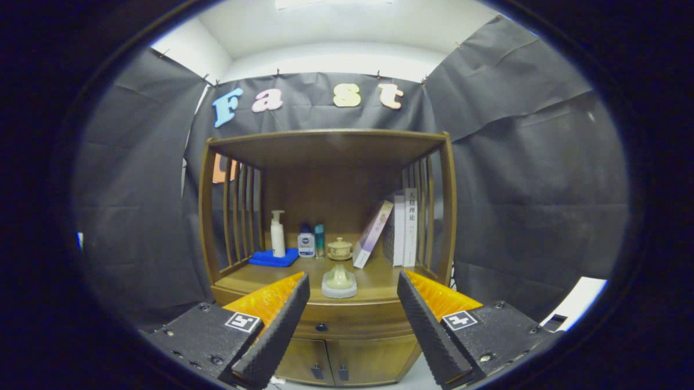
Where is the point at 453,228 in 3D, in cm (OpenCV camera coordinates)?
(21.2, 7.5, 32.6)

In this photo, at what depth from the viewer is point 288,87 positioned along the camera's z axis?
3.566ft

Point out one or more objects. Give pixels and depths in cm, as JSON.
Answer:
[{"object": "small dark knob", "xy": [321, 326], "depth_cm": 31.2}, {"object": "blue cloth", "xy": [272, 260], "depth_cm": 52.7}, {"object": "wooden cabinet", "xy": [331, 221], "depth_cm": 68.2}, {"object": "little lidded cup", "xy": [340, 248], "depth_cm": 59.7}, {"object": "white pump bottle", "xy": [277, 233], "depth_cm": 59.6}]

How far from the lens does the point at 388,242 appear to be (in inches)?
23.27

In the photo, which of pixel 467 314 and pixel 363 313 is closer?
pixel 467 314

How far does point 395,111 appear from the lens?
111.8cm

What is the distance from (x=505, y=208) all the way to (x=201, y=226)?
3.524ft

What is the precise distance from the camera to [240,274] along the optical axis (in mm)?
415

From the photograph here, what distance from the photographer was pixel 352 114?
1.093 metres

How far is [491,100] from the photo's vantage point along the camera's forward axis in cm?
58.2

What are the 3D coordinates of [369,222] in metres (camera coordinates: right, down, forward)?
(0.073, 0.101, 0.597)

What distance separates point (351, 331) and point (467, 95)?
1.299 meters

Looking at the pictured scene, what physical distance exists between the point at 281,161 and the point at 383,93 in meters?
1.014

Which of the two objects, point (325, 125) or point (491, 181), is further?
point (325, 125)

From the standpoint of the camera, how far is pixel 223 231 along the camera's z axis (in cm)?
92.6

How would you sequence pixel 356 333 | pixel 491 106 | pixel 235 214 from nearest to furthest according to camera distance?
pixel 356 333
pixel 235 214
pixel 491 106

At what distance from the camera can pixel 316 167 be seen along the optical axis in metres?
0.671

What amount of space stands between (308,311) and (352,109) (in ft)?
3.979
